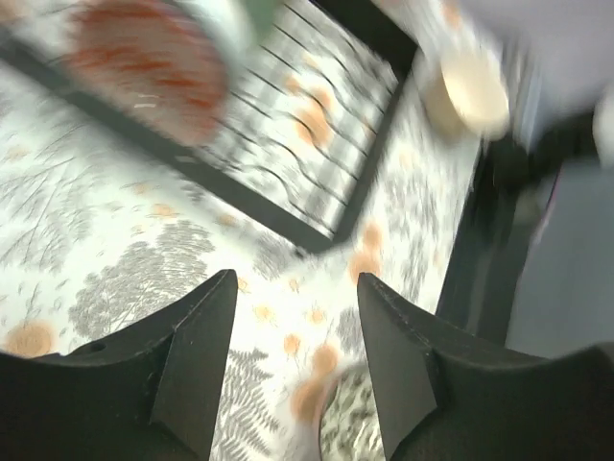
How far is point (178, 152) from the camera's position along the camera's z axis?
0.29 meters

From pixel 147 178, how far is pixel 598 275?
633mm

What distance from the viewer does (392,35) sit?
43.9cm

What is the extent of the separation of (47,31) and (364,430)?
0.47 m

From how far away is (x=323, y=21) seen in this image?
468 mm

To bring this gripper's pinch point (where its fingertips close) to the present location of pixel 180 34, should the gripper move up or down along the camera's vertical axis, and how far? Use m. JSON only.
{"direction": "up", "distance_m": 0.157}

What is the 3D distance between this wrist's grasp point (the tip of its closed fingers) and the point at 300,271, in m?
0.23

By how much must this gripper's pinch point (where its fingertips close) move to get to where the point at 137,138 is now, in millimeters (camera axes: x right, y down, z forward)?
(-125, -92, 143)

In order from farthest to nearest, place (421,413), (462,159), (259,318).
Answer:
(462,159), (259,318), (421,413)

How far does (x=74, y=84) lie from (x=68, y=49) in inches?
1.19

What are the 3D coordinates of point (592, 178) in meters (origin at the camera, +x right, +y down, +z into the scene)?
(0.494, -0.094, 0.626)

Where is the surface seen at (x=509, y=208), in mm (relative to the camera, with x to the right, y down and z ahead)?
(296, -35, 526)

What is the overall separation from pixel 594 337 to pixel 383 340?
56.8 centimetres

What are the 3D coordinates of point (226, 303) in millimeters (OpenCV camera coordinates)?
(-26, 25, 134)

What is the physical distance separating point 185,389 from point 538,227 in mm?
593

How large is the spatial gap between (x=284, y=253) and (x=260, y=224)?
3.7cm

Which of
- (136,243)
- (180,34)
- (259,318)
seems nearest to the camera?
(180,34)

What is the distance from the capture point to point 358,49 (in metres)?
0.48

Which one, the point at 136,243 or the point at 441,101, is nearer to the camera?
the point at 136,243

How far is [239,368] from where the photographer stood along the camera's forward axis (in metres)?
0.34

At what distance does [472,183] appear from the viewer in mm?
508

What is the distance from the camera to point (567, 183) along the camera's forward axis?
1.954ft

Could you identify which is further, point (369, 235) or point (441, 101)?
point (441, 101)

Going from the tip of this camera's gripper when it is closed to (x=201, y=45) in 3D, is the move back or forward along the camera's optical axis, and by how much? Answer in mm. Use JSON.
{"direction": "forward", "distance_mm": 120}

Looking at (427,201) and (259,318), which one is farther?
(427,201)

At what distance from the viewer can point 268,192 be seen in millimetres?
385

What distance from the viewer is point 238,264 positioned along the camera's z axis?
35.6cm
